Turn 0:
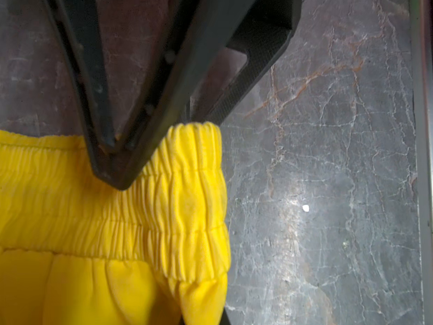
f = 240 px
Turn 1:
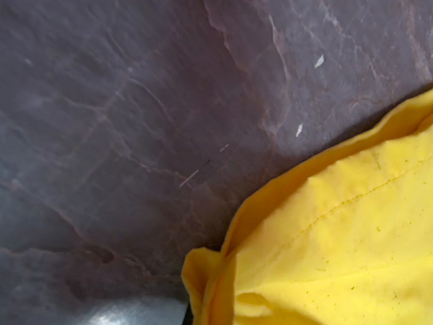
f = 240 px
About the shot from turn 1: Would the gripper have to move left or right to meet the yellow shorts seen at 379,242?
right

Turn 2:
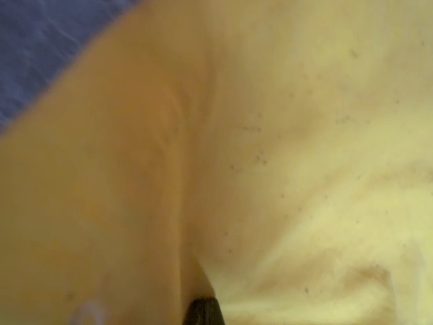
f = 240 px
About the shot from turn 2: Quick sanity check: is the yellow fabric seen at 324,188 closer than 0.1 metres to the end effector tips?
yep

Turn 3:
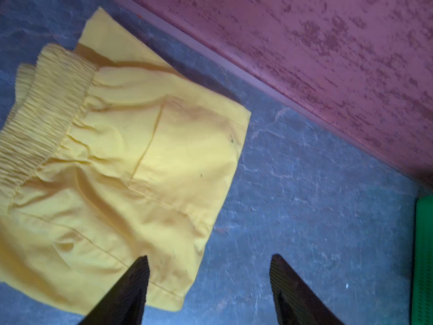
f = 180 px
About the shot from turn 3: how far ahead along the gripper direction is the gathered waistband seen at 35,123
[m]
around 0.13 metres

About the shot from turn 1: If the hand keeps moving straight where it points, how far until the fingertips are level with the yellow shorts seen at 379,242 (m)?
around 0.05 metres

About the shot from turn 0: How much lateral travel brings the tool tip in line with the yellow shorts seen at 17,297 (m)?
left by 0.09 metres

